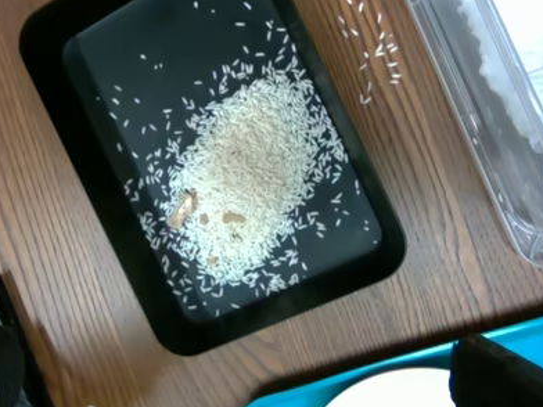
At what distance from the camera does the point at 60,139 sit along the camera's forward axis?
328 mm

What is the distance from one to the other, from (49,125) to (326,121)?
22.0cm

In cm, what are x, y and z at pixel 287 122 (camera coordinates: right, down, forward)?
(1.1, -5.9, 33.1)

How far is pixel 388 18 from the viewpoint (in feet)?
1.046

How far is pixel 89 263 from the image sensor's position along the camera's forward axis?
360 mm

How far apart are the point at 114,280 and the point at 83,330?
0.053 m

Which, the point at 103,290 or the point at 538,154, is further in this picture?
the point at 103,290

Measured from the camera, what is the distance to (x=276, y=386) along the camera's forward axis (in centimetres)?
35.5

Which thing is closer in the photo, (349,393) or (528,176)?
(528,176)

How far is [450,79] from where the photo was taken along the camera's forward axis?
31.7cm

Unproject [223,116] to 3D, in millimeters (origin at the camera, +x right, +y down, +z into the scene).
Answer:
(-36, -65, 335)

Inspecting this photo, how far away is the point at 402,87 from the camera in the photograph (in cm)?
32.3

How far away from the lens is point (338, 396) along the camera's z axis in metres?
0.335

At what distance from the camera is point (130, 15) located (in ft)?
1.096

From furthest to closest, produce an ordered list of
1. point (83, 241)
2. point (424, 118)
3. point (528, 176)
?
point (83, 241), point (424, 118), point (528, 176)

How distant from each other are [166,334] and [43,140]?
185 mm

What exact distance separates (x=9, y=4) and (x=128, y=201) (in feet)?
0.615

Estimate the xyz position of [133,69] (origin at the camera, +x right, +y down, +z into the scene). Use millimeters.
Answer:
(-107, -103, 338)

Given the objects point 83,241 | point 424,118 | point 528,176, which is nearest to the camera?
point 528,176

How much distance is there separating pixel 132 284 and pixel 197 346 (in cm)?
7.0

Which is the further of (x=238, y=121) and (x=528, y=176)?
(x=238, y=121)

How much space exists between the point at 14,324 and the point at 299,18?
0.339 meters

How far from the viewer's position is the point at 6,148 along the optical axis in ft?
1.171
